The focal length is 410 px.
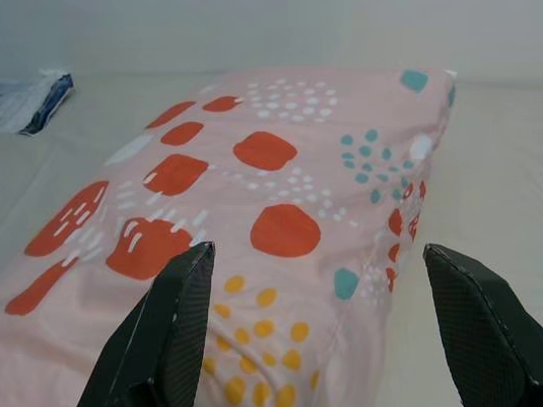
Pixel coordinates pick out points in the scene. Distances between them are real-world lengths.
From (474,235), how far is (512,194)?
115 mm

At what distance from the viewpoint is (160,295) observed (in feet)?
0.273

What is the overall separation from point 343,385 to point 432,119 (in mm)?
357

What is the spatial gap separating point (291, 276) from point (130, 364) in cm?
23.6

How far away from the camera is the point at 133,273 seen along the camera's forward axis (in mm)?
300

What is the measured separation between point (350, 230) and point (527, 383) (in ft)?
0.932

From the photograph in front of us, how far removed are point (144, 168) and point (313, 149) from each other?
0.539 feet

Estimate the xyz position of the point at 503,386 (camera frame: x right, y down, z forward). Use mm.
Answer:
(41, 32, 72)

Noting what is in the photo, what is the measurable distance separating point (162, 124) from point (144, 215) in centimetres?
16.7

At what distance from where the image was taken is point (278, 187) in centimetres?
36.7

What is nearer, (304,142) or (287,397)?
(287,397)

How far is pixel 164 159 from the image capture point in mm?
405

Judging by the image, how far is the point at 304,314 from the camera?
28.2 cm

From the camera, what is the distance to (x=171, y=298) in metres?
0.082

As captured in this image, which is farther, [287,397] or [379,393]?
[379,393]

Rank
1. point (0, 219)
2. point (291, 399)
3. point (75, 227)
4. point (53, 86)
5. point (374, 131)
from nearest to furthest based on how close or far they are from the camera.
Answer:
point (291, 399) < point (75, 227) < point (374, 131) < point (0, 219) < point (53, 86)

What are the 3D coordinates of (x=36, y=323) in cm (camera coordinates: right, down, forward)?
(-16.0, 8.1, 28.6)

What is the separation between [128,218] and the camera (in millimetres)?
344

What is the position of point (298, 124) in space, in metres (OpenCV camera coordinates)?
(0.029, -0.084, 0.438)

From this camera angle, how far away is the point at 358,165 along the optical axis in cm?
40.9

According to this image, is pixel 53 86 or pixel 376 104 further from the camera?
pixel 53 86

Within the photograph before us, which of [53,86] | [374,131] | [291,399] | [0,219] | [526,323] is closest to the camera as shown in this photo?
[526,323]

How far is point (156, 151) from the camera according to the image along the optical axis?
0.421 meters
